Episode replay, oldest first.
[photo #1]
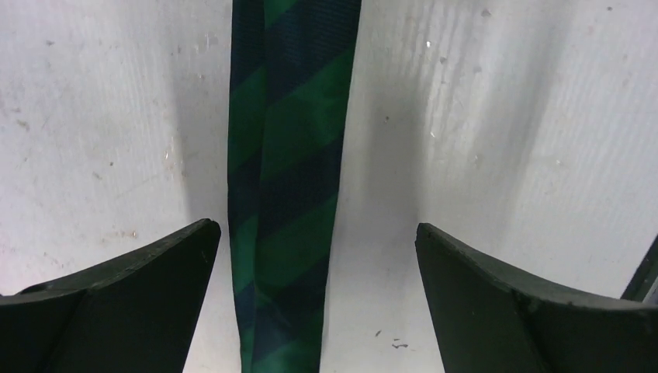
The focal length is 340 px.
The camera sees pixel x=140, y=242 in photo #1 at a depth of 6 in.
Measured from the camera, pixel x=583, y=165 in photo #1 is 6 in away.
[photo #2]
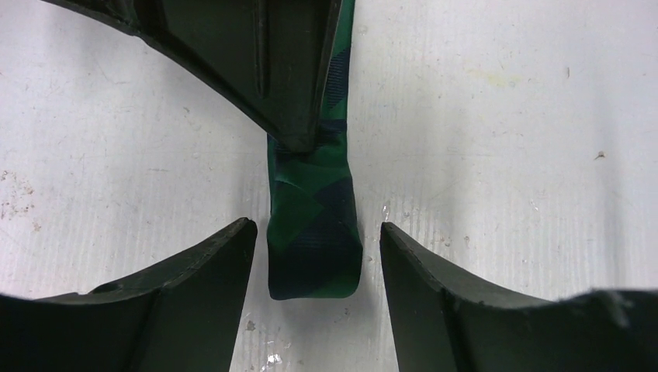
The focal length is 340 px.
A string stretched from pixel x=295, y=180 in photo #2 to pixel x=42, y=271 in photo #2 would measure 6 in.
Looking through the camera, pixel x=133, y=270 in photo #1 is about 3 in away.
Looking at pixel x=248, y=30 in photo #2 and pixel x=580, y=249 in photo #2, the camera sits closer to pixel x=248, y=30 in photo #2.
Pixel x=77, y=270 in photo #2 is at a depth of 7 in.
